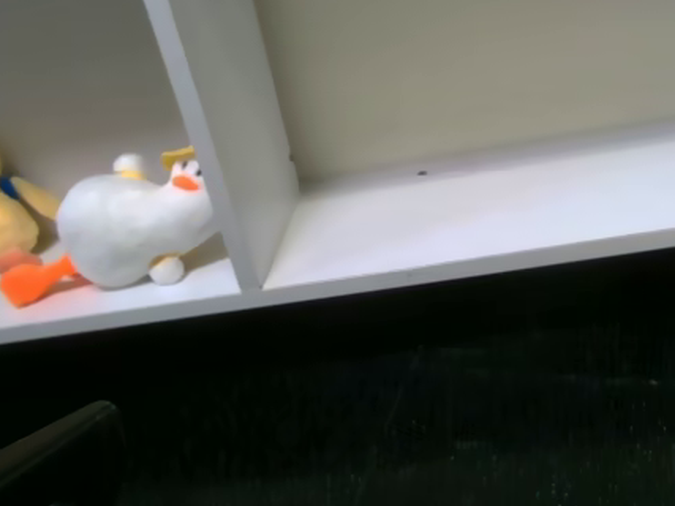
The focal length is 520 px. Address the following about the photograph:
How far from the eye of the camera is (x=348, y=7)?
16.64 inches

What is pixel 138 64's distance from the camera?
0.43 metres

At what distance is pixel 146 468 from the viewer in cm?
34.0

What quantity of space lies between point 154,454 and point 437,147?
339mm

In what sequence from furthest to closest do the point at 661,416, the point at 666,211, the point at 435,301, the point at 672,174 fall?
1. the point at 435,301
2. the point at 672,174
3. the point at 666,211
4. the point at 661,416

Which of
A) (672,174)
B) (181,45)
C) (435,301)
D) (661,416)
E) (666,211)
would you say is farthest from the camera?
(435,301)

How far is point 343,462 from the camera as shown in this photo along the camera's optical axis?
12.06 inches

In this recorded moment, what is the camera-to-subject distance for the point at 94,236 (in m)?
0.34

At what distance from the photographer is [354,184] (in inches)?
18.07

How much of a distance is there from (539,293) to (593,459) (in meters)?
0.16

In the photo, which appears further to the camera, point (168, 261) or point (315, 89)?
point (315, 89)

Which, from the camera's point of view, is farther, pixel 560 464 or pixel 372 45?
pixel 372 45

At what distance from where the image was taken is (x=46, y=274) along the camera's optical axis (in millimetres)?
377

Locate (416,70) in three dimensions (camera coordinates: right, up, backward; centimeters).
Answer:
(6.9, 15.7, -44.3)

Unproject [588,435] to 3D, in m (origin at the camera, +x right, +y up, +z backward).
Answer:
(0.142, -0.103, -0.281)

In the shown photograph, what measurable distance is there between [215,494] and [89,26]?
1.186 feet

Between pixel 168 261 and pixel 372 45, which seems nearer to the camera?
pixel 168 261

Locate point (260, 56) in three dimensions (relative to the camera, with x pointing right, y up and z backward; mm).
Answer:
(-60, 155, -412)

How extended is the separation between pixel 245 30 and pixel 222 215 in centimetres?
16.0

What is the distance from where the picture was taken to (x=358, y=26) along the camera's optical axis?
1.409 feet

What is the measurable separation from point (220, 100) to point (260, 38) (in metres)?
0.15

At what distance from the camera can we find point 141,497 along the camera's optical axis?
1.050ft

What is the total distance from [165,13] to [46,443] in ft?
0.75
